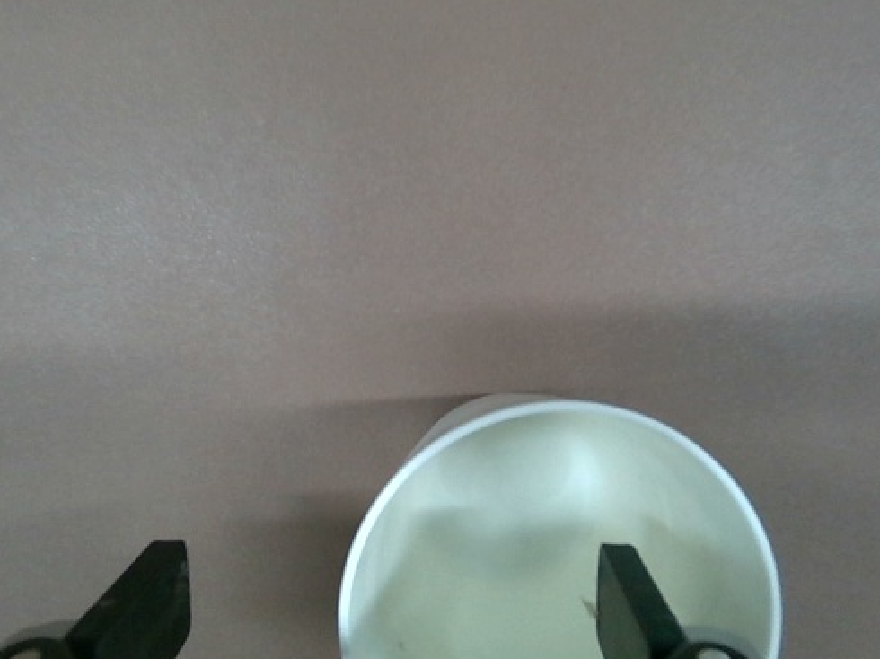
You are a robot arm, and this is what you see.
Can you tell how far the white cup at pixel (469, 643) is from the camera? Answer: 6.8 inches
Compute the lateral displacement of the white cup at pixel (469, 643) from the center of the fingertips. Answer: right 0.7 inches
